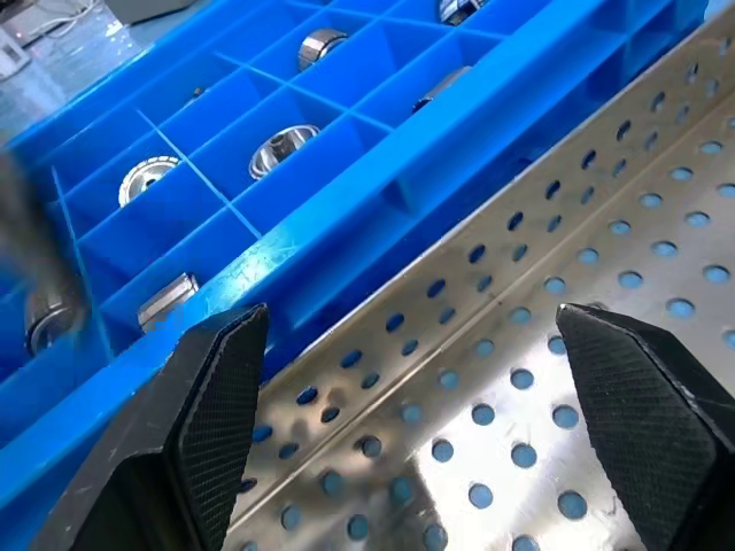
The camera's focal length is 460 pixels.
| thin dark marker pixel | not found |
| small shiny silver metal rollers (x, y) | <279, 146> |
